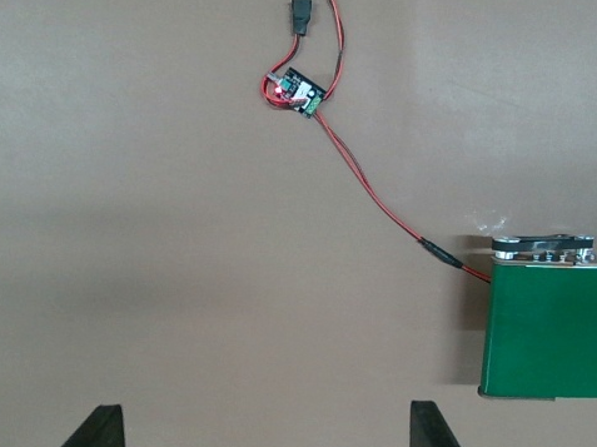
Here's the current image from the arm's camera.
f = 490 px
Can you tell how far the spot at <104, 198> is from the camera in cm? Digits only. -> 56.3
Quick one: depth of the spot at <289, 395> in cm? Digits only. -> 60.4
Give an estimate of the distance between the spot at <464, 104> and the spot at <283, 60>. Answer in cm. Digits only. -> 20.9
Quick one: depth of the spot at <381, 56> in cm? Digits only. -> 53.9
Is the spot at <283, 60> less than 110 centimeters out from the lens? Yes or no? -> yes
